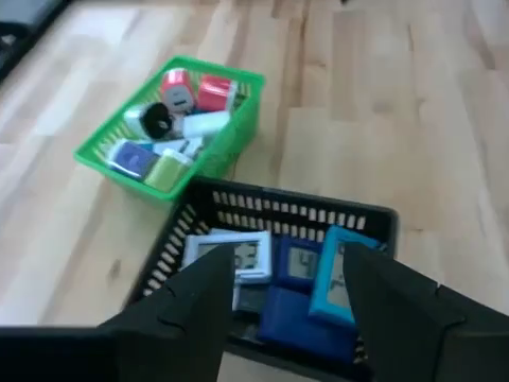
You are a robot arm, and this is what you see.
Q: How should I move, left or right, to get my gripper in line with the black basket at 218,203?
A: left
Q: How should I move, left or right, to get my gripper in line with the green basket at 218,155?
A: left
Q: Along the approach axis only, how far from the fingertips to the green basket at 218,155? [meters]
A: 0.192 m
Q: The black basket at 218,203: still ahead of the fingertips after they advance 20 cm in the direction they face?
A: no
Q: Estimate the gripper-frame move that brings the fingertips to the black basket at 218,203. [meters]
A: 0.044 m left / 0.044 m down / 0.157 m forward
